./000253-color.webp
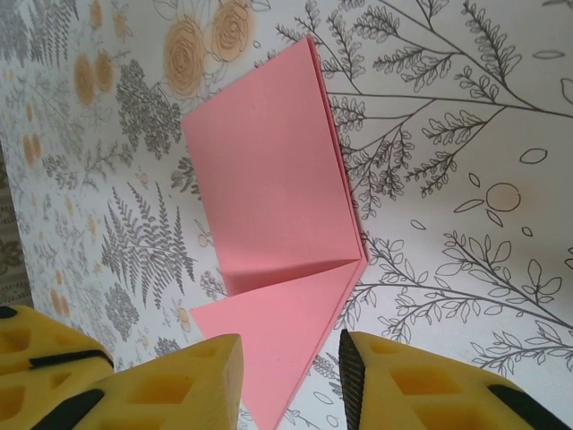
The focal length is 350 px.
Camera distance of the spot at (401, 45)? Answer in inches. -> 4.5
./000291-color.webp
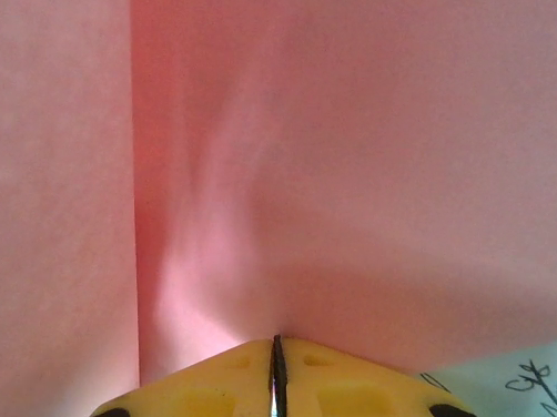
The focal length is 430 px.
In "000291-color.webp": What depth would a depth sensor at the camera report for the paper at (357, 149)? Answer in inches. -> 2.6
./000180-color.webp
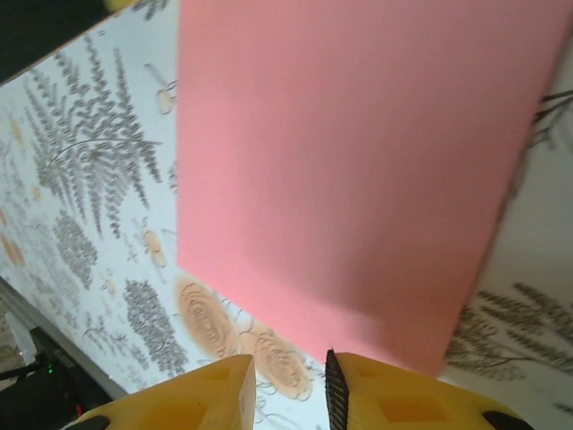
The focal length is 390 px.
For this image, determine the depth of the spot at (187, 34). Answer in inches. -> 4.4
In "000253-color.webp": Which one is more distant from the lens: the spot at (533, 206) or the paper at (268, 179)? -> paper at (268, 179)
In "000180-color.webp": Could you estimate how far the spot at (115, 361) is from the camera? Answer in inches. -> 11.0
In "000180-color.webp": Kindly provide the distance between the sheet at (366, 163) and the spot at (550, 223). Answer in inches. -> 1.5
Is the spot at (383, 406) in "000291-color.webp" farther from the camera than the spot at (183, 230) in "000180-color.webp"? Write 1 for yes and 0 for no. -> 0
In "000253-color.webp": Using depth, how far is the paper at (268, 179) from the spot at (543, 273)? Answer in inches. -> 4.4
